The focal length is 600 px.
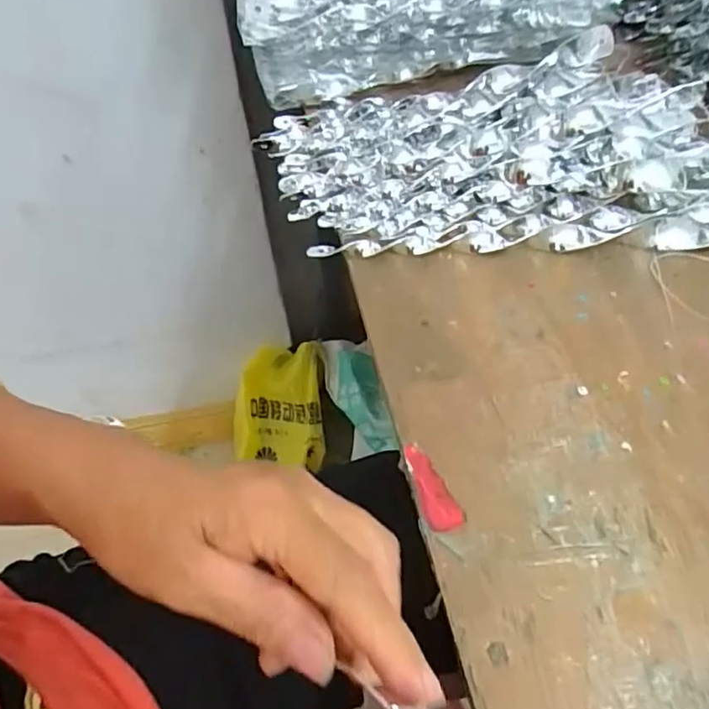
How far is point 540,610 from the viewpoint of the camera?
10.50 inches

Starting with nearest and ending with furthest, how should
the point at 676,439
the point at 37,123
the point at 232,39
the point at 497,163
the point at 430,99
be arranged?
the point at 676,439 → the point at 497,163 → the point at 430,99 → the point at 232,39 → the point at 37,123

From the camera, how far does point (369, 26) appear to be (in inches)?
19.71

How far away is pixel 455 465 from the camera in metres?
0.31

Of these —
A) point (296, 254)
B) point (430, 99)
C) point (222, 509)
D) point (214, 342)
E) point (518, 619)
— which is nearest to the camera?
point (222, 509)

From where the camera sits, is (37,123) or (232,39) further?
(37,123)

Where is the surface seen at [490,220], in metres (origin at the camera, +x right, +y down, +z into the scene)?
(0.097, -0.096, 0.425)

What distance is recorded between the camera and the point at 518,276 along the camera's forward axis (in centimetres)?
39.4

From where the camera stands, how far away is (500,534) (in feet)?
0.94

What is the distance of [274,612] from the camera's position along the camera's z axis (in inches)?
8.25

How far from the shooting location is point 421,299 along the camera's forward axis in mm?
388

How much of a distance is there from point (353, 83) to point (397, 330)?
0.973 feet

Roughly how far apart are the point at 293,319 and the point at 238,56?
0.42 m

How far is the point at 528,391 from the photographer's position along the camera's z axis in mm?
336

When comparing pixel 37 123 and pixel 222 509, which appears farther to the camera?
pixel 37 123

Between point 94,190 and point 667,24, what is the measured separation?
64.8 cm

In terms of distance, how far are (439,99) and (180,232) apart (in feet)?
1.41

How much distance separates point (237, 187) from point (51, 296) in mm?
309

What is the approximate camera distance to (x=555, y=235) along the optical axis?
1.312 feet

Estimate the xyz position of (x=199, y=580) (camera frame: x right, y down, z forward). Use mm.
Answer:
(-53, 76, 207)

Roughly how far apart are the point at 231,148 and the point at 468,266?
0.41 meters

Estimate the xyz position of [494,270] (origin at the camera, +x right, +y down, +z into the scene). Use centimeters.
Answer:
(9.4, -5.6, 39.9)
